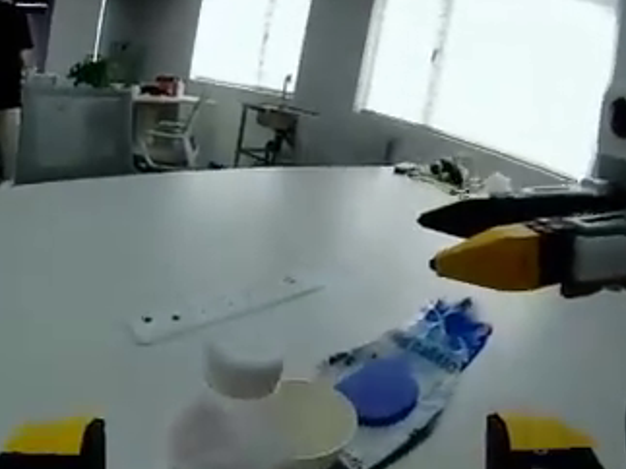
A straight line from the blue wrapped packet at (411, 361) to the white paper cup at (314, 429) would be twenty-two centimetres long.
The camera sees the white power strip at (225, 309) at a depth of forty-nine centimetres.
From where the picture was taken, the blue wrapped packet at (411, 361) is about forty-four centimetres away.
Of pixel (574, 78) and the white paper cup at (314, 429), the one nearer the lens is the white paper cup at (314, 429).
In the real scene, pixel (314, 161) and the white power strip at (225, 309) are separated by two hundred eighty-six centimetres, point to point.
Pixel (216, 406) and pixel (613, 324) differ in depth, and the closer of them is pixel (216, 406).
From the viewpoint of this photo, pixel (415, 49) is two hundred fifty-nine centimetres away.
